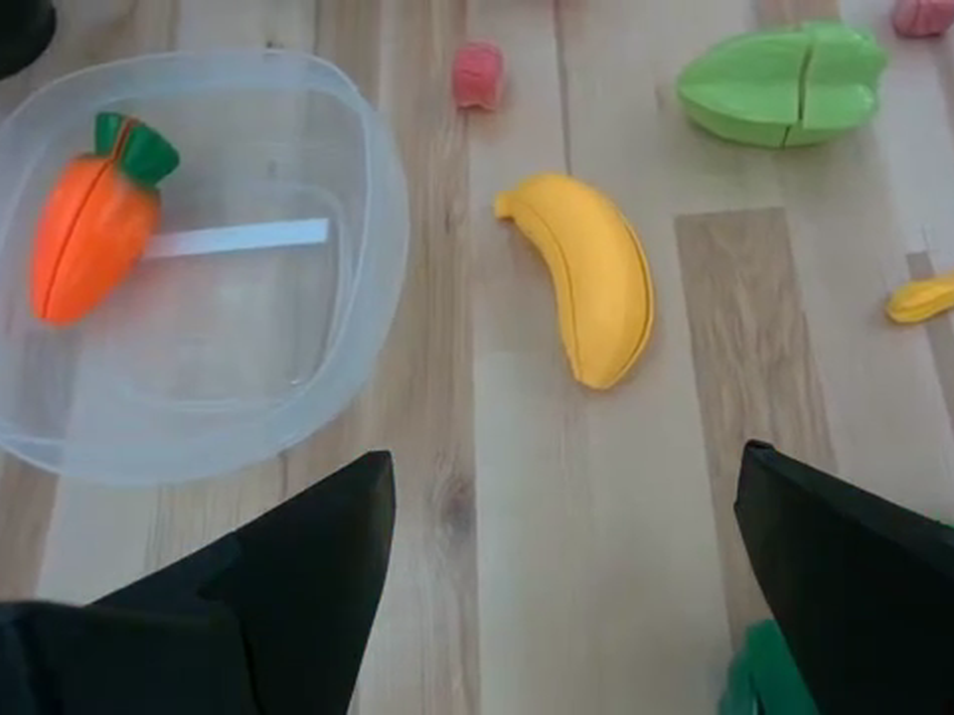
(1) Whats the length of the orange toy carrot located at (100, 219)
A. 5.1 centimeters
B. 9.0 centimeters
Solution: B.
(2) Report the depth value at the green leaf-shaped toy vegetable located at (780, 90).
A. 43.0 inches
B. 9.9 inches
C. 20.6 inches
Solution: B.
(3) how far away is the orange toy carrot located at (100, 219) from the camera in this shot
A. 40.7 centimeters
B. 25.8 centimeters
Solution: B.
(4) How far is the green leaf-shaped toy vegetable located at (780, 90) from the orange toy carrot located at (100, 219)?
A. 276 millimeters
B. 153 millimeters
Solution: A.
